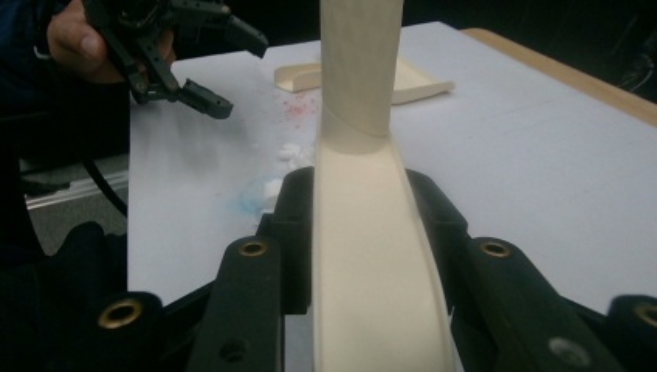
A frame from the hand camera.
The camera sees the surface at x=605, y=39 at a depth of 130.1 cm.
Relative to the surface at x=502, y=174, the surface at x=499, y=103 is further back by 9.0 cm.
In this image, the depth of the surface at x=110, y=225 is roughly 110.3 cm.
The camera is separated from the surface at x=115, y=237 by 32.0 cm.
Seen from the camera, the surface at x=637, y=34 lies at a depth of 137.2 cm.
